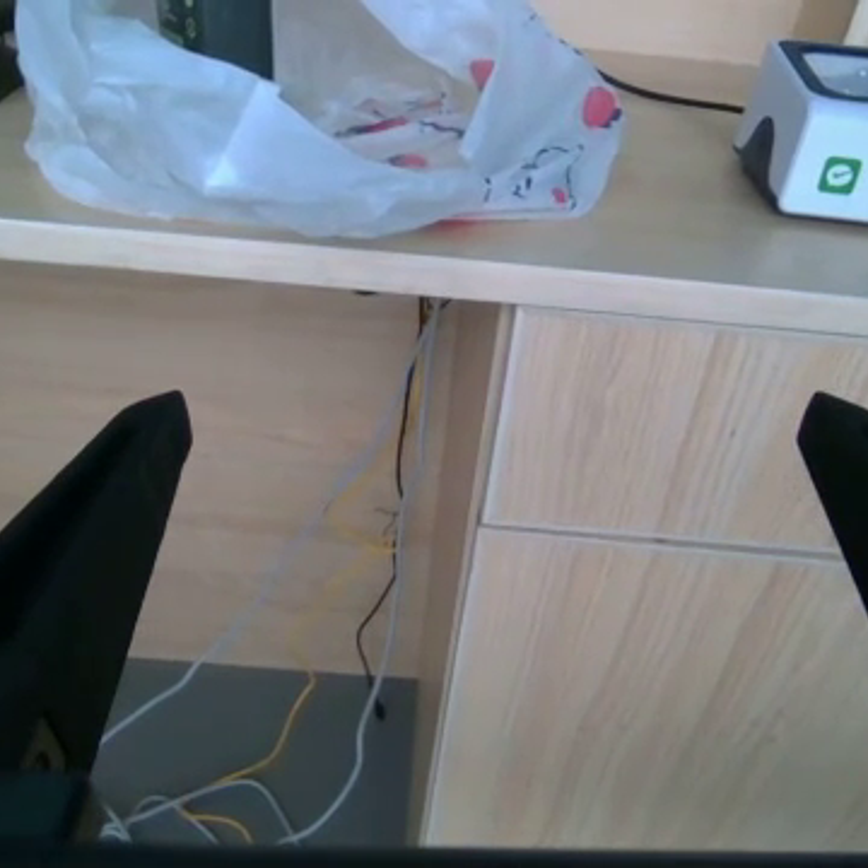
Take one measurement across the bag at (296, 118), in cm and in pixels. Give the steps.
True size ≈ 28.5 cm
Edge pixels: (34, 118), (620, 118)
Size in pixels = 620 - 34 = 586 px
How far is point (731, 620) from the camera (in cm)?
47.2
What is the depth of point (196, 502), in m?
1.008
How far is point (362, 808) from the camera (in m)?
1.041
